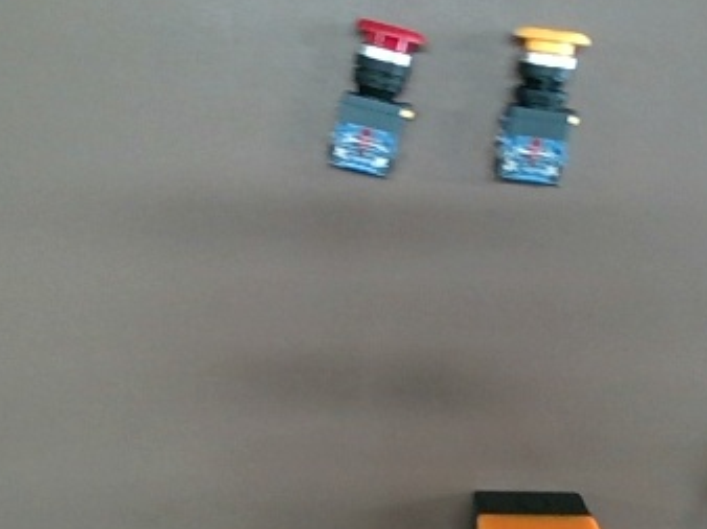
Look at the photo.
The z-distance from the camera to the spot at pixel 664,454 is 50.3 centimetres.
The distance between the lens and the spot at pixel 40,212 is 48.2 centimetres.
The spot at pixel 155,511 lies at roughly 52.0 centimetres from the camera.
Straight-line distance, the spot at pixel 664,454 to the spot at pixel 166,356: 32.0 centimetres.
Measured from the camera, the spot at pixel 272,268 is 48.5 centimetres away.
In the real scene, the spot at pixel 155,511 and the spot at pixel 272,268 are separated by 18.2 centimetres, point to point.
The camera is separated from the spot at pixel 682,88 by 45.7 centimetres.
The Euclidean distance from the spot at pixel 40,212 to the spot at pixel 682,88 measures 37.5 centimetres.
